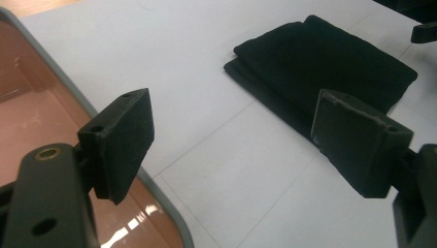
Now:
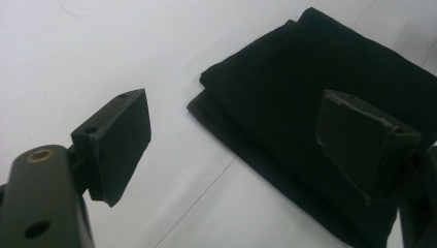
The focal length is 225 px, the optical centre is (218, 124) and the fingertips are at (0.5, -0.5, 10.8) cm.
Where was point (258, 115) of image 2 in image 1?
[274, 73]
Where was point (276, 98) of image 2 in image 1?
[287, 65]
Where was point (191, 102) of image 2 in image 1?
[226, 64]
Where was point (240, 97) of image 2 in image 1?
[262, 62]
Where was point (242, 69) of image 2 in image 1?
[264, 46]
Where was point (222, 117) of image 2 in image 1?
[248, 73]
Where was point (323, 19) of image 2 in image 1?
[321, 22]
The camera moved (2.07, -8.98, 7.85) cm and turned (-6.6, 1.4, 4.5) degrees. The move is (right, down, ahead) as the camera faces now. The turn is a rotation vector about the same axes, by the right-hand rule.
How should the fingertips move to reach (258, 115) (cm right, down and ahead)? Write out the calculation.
Same point in image 1: (274, 73)
Lens distortion: small
Corrected for the turn = (274, 73) rotated by (6.6, -1.4, -4.5) degrees = (265, 41)
Disparity in y = 41 - 115 = -74 px
Pixels from centre = 41 - 124 = -83 px
Depth = (focal length * move down - pixels from centre * move ahead) / disparity = (225 * (-8.98) - (-83) * 7.85) / (-74) = (-2020.5 - (-651.55)) / (-74) = -1368.95 / (-74) = 18.5 cm
Right of the camera = (x - centre x) * depth / focal length = (258 - 218) * 18.5 / 225 = 3.3 cm
Down from the camera = (y - centre y) * depth / focal length = (115 - 124) * 18.5 / 225 = -0.7 cm
From the fingertips = (right, down, depth) - fingertips = (3.3, -0.7, 18.5) - (0.5, -0.5, 10.8) = (2.8, -0.2, 7.7) cm
Is that point where the fingertips would close? no
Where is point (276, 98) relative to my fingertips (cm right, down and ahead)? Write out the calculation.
Same point in image 1: (287, 65)
Lens distortion: small
Corrected for the turn = (287, 65) rotated by (6.6, -1.4, -4.5) degrees = (278, 32)
Disparity in y = 32 - 98 = -66 px
Pixels from centre = 32 - 124 = -92 px
Depth = (focal length * move down - pixels from centre * move ahead) / disparity = (225 * (-8.98) - (-92) * 7.85) / (-66) = (-2020.5 - (-722.2)) / (-66) = -1298.3 / (-66) = 19.7 cm
Right of the camera = (x - centre x) * depth / focal length = (276 - 218) * 19.7 / 225 = 5.1 cm
Down from the camera = (y - centre y) * depth / focal length = (98 - 124) * 19.7 / 225 = -2.3 cm
From the fingertips = (right, down, depth) - fingertips = (5.1, -2.3, 19.7) - (0.5, -0.5, 10.8) = (4.6, -1.8, 8.9) cm
Is that point where the fingertips would close? no
